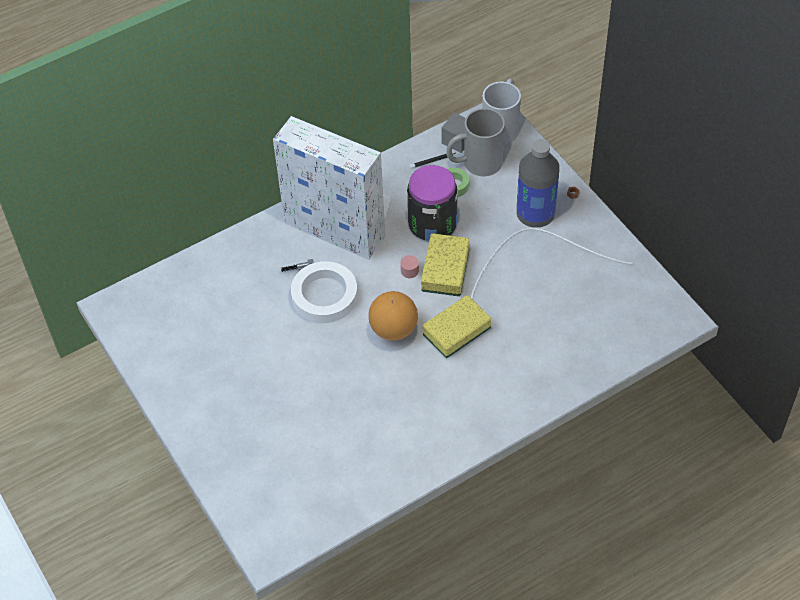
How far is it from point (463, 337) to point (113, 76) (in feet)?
2.687

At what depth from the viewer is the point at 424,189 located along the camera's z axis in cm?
251.6

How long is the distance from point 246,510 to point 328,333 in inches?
13.67

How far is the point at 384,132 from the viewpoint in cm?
327.3

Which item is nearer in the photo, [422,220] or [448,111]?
[422,220]

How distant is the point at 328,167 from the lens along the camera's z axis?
242.5cm

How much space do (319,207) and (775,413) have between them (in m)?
1.063

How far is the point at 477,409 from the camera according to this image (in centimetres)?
239.9

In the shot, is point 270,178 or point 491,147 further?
point 270,178

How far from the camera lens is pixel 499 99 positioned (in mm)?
2716

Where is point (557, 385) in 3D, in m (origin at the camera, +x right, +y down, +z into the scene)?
(0.255, 0.138, 2.421)

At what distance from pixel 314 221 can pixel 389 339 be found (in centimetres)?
26.7

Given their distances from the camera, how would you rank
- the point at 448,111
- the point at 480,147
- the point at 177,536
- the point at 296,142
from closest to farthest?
the point at 296,142
the point at 480,147
the point at 177,536
the point at 448,111

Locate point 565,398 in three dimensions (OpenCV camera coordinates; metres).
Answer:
(0.266, 0.158, 2.406)

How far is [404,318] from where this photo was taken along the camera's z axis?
2.427m

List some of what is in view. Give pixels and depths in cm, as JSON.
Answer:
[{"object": "cylinder", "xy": [409, 266], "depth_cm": 253.6}]

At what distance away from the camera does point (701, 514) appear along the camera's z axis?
2.956 metres

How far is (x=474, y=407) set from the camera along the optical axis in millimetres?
2401
